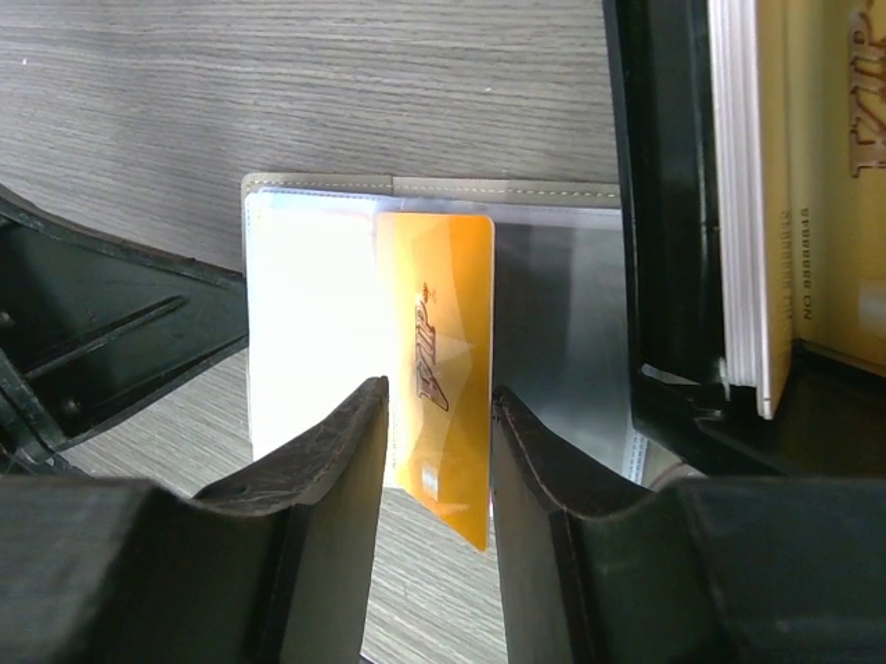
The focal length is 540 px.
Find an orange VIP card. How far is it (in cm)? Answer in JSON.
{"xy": [435, 255], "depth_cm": 13.9}
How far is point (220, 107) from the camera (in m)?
0.201
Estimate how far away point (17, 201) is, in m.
0.143
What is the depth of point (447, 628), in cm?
20.2
